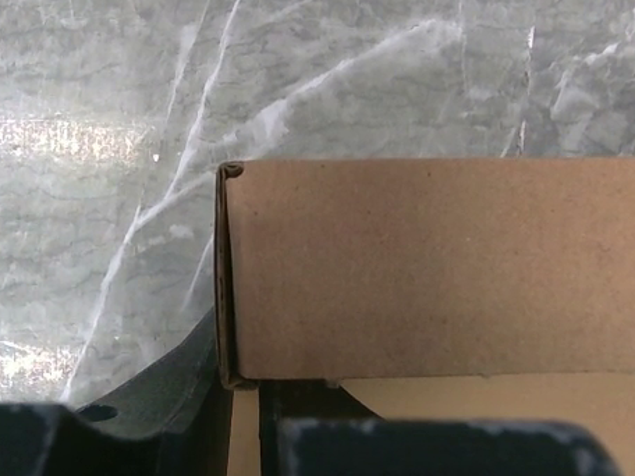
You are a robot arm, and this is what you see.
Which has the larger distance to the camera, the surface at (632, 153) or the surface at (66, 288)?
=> The surface at (632, 153)
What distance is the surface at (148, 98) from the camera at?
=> Approximately 0.20 m
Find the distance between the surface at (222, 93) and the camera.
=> Approximately 0.21 m
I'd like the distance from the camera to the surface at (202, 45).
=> Approximately 0.20 m
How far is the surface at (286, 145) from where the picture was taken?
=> Approximately 0.22 m
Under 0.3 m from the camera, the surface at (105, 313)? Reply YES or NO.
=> YES
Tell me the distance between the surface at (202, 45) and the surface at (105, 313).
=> Approximately 0.11 m
